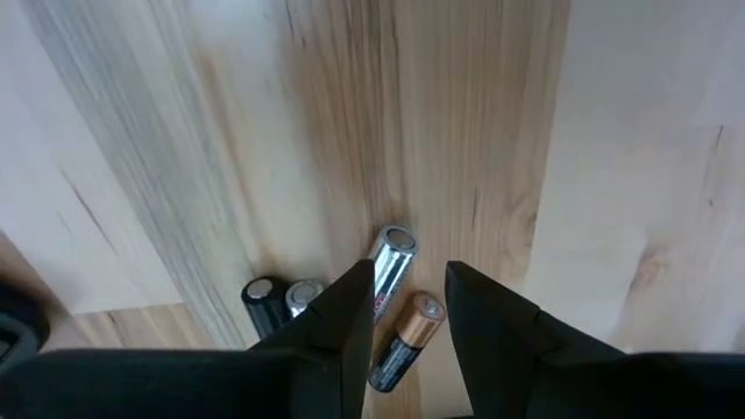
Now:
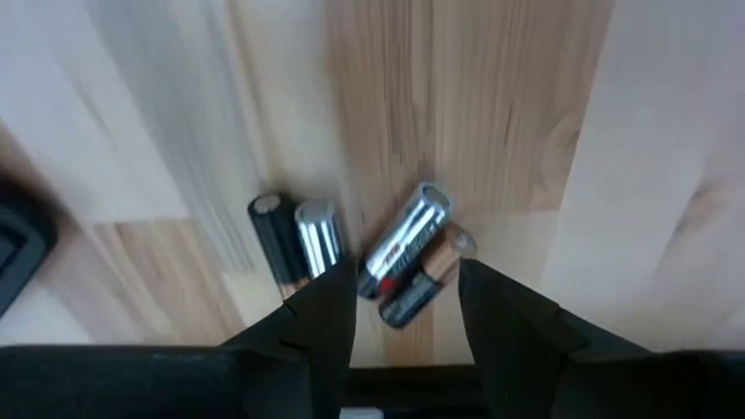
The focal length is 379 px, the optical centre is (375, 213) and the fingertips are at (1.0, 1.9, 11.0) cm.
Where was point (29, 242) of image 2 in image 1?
[22, 340]
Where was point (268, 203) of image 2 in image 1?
[260, 288]
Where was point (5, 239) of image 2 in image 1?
[2, 340]
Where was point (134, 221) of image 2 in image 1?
[126, 308]
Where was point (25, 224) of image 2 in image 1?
[18, 324]
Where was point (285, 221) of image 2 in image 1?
[277, 304]
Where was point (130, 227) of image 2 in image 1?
[123, 314]
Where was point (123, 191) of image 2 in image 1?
[117, 282]
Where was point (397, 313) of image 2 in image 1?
[382, 378]
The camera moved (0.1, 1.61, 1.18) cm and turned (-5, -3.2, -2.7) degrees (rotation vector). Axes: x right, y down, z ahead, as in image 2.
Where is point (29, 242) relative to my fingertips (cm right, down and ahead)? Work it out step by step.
Match in image 1: (22, 340)
Lens distortion: small
Without the rotation = (22, 340) rotated by (5, 3.2, 2.7) degrees = (62, 284)
Disparity in y = 284 - 242 = 42 px
Pixels from centre = 284 - 213 = 71 px
Depth = (focal length × move down - pixels from centre × move ahead) / disparity = (379 × 1.61 - 71 × 1.18) / 42 = (610.19 - 83.78) / 42 = 526.41 / 42 = 12.5 cm
Right of the camera ≈ -11.6 cm
Down from the camera ≈ 1.0 cm
Offset = (right, down, depth) - fingertips = (-11.6, 1.0, 12.5) - (1.0, 1.9, 11.0) = (-12.6, -0.9, 1.5) cm
Between the fingers? no
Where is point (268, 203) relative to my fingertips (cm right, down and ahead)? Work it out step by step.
Match in image 1: (260, 288)
Lens distortion: small
Without the rotation = (260, 288) rotated by (5, 3.2, 2.7) degrees = (282, 248)
Disparity in y = 248 - 203 = 45 px
Pixels from centre = 248 - 213 = 35 px
Depth = (focal length × move down - pixels from centre × move ahead) / disparity = (379 × 1.61 - 35 × 1.18) / 45 = (610.19 - 41.3) / 45 = 568.89 / 45 = 12.6 cm
Right of the camera = (x - centre x) × depth / focal length = (268 - 375) × 12.6 / 379 = -3.6 cm
Down from the camera = (y - centre y) × depth / focal length = (203 - 213) × 12.6 / 379 = -0.3 cm
Offset = (right, down, depth) - fingertips = (-3.6, -0.3, 12.6) - (1.0, 1.9, 11.0) = (-4.6, -2.2, 1.6) cm
Between the fingers? no
